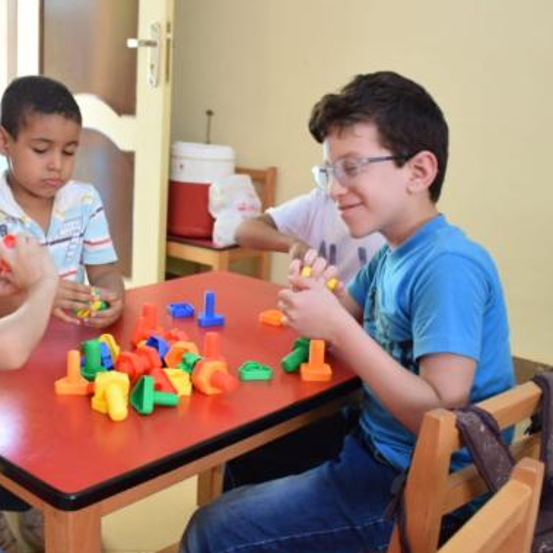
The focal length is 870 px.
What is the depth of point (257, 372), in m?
1.47
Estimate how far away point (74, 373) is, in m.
1.36
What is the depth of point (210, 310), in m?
1.76
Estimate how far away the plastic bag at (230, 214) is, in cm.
390.2
